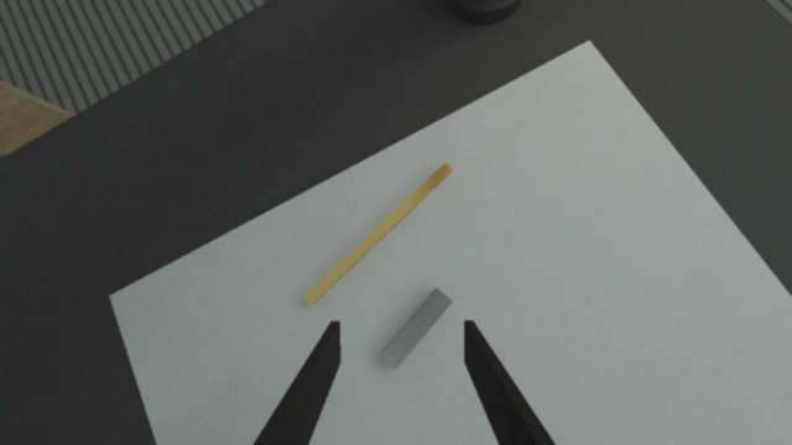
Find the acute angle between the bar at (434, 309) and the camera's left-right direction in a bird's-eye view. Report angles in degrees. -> 49
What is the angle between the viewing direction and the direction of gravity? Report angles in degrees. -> 11
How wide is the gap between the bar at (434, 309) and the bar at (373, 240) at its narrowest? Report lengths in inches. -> 2.7
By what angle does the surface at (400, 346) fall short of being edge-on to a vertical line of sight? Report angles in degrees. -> 89
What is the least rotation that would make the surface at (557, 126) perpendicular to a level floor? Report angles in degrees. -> 90
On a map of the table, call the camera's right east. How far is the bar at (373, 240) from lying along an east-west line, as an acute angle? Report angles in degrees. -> 44
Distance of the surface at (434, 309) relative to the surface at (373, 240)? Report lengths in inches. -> 3.3
